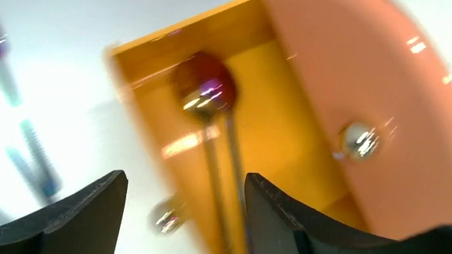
**Question:** Project the fingertip-to-small knob @ (360,140) vector onto the approach axis: how long is it, in cm? Roughly is fine.
**Answer:** 2 centimeters.

**Question:** Is the small knob @ (360,140) left or right of the gripper, and by how much, in cm? Roughly is fine.
**Answer:** Right by 9 centimeters.

